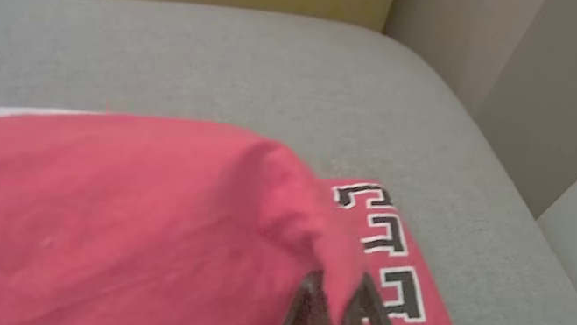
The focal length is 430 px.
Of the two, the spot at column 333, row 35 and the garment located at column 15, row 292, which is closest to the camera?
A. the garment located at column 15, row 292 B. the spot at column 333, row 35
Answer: A
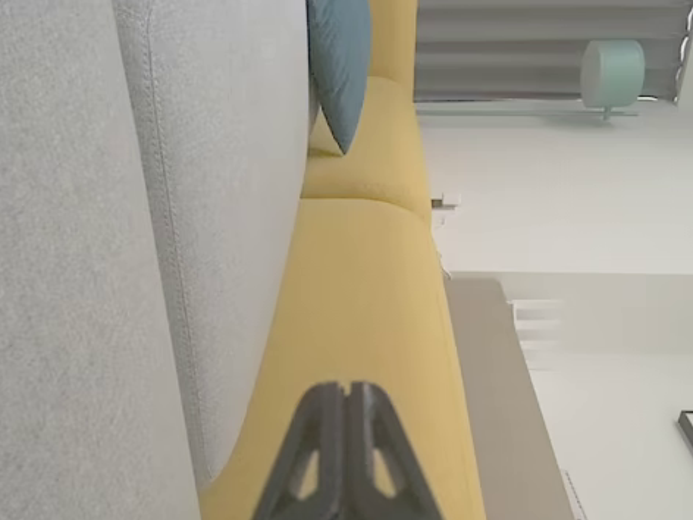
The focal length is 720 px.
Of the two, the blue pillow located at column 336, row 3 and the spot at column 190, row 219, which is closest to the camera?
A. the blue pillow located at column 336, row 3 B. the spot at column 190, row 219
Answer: B
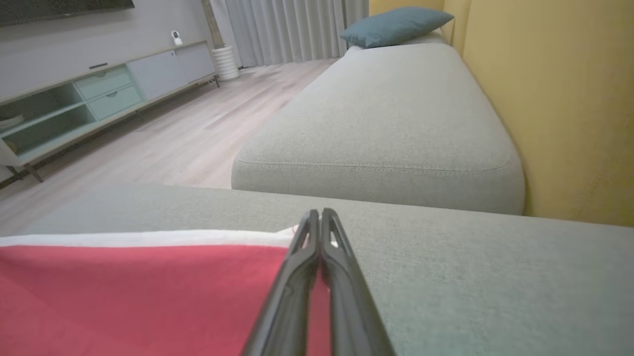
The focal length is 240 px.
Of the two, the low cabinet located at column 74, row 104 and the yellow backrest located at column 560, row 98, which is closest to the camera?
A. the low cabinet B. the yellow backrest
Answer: B
